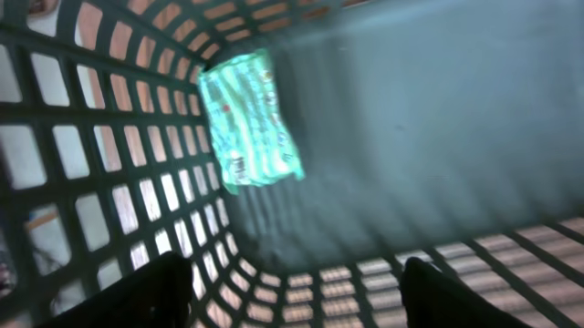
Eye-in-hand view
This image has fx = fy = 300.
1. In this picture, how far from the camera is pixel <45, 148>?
Depth: 13.0 cm.
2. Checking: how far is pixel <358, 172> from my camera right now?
Depth: 28.9 cm.
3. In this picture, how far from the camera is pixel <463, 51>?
I'd say 27.0 cm.
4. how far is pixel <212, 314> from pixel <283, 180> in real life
About 13.4 cm.
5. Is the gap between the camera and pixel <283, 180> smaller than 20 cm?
nope
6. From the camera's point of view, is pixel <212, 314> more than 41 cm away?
nope
